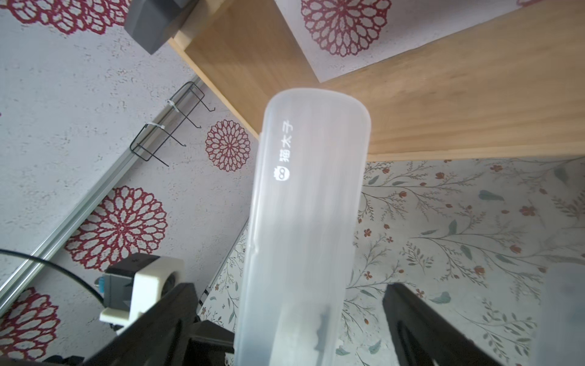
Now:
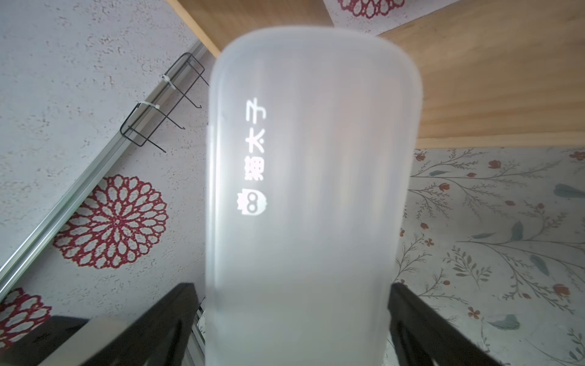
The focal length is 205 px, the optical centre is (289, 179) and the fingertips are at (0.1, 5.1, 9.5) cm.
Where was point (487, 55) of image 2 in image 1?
[407, 97]
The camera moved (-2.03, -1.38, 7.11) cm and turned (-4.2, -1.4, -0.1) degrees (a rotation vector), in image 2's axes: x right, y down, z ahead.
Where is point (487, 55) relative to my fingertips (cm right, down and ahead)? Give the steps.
In image 1: (407, 97)
Lens distortion: small
Corrected for the turn = (407, 97) rotated by (4.2, 1.4, 0.1) degrees = (418, 78)
Parallax in x = 418 − 487 = -69 px
Pixels from centre = 418 − 289 = 129 px
Depth = (focal length × move right − pixels from centre × move ahead) ÷ parallax = (205 × (-2.03) − 129 × 7.11) ÷ (-69) = (-416.15 − 917.19) ÷ (-69) = -1333.34 ÷ (-69) = 19.3 cm
Right of the camera ≈ 18.7 cm
Down from the camera ≈ -10.9 cm
Offset = (right, down, depth) − fingertips = (18.7, -10.9, 19.3) − (0.1, 5.1, 9.5) = (18.6, -16.0, 9.8) cm
Between the fingers? no
